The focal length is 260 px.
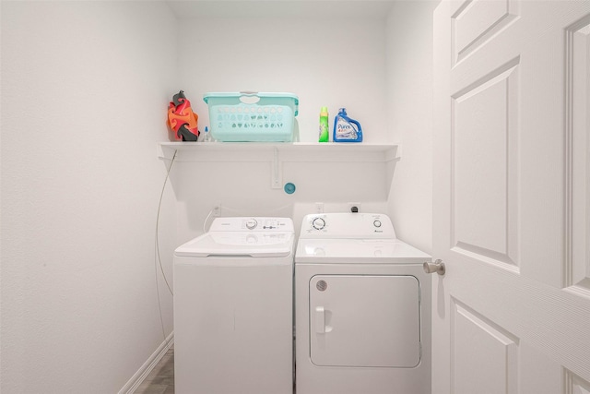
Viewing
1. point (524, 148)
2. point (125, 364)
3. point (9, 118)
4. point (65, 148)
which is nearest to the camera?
point (524, 148)

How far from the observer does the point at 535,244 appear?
2.01 ft

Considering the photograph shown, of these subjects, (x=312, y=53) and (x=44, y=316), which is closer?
(x=44, y=316)

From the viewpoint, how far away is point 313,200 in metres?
2.23

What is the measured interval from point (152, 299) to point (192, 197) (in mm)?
834

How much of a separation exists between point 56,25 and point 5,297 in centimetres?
111

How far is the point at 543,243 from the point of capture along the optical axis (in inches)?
23.3

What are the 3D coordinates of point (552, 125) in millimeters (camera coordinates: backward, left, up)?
(-567, -565, 156)

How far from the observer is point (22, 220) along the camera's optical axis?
3.17 feet

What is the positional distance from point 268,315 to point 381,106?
1.86 metres

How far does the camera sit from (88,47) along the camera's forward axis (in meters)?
1.27

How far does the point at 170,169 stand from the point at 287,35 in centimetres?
150

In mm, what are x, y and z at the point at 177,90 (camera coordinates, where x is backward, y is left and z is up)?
(-2223, 1011, 912)

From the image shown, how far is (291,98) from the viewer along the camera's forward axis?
5.97ft

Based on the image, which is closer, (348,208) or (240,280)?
(240,280)

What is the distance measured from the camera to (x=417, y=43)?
5.41ft

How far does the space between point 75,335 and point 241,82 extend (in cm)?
199

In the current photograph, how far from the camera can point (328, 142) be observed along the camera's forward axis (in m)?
2.01

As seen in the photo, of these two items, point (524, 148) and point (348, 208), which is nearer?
point (524, 148)

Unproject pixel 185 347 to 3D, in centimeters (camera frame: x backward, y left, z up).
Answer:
(-138, 58, -80)

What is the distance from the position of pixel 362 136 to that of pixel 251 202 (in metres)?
1.11

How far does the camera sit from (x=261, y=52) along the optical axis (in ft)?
7.27

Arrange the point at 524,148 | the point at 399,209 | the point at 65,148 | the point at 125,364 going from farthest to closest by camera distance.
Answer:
the point at 399,209 → the point at 125,364 → the point at 65,148 → the point at 524,148
